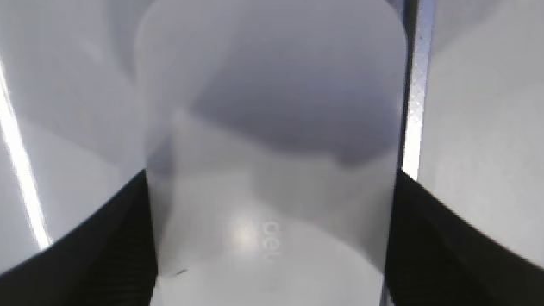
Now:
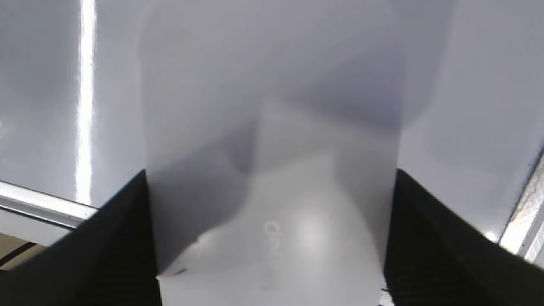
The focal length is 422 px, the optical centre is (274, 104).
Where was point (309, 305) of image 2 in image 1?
out of view
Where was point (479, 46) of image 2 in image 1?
out of view
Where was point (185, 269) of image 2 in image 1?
moved
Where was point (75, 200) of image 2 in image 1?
out of view
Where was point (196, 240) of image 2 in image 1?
moved
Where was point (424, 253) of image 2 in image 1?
on the gripper
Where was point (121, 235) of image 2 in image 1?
on the gripper
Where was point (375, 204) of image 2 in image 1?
moved
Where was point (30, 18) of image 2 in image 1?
out of view
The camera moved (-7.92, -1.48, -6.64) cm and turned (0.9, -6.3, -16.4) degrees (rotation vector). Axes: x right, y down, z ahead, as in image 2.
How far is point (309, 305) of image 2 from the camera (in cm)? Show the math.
In image 1: out of view, so can't triangulate
Depth by eye ≈ 12.0 cm
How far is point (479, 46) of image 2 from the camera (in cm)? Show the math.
In image 1: out of view, so can't triangulate
Depth by eye ≈ 17.9 cm
